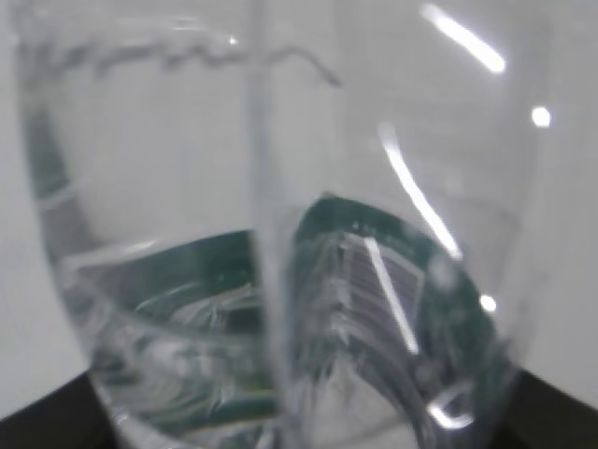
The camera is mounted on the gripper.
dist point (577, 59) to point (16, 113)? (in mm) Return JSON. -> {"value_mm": 391}
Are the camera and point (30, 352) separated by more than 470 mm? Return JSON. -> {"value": false}
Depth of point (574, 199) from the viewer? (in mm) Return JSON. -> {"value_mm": 317}
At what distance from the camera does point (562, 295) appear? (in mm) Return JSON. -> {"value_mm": 311}
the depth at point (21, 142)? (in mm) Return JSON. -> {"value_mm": 296}
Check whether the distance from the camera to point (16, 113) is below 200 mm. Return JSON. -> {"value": false}
